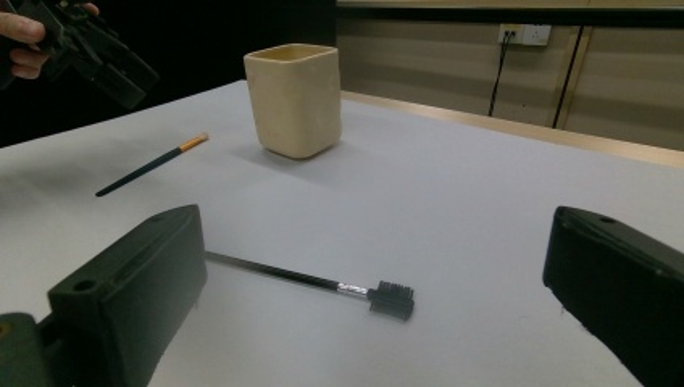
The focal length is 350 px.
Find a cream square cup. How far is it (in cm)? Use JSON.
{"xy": [291, 70], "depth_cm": 33.8}
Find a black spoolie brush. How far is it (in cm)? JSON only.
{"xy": [391, 299], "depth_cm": 21.8}
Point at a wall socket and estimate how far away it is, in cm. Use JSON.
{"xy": [533, 34], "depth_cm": 123.0}
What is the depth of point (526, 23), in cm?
94.3
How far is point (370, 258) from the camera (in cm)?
25.7
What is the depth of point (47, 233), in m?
0.303
